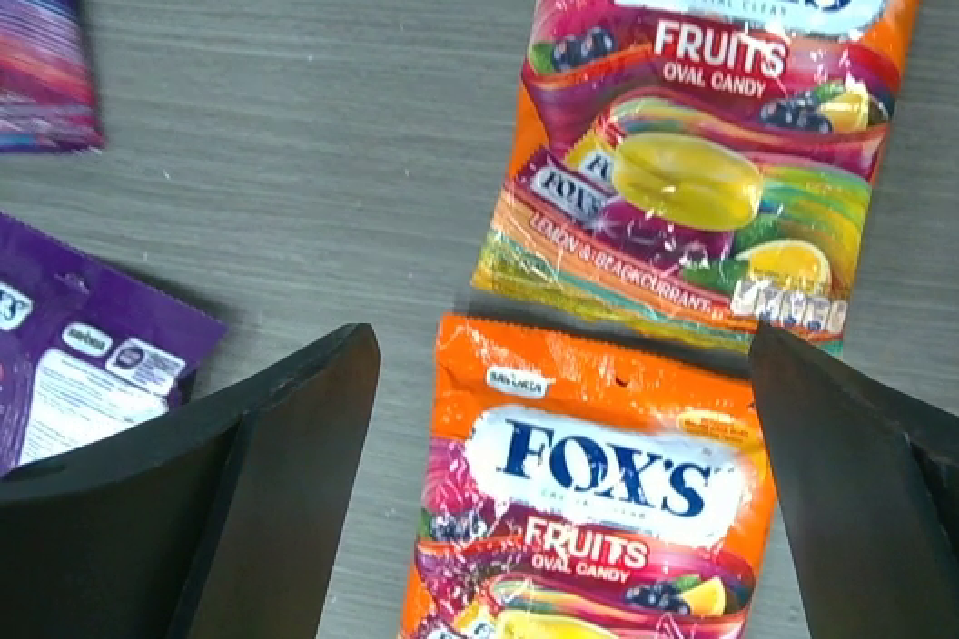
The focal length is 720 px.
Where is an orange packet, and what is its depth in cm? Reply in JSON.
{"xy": [600, 487], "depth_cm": 25.5}
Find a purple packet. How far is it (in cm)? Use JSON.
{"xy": [98, 347], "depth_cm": 28.0}
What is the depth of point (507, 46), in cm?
27.0
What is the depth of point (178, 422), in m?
0.09
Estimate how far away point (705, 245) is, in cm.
24.4
